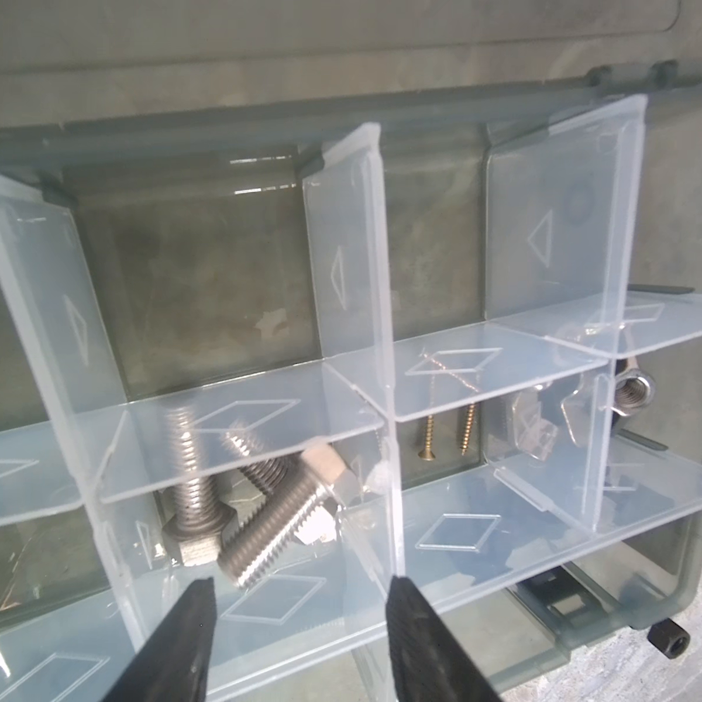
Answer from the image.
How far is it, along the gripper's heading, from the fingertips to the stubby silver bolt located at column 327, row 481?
50 mm
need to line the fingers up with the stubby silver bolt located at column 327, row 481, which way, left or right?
Right
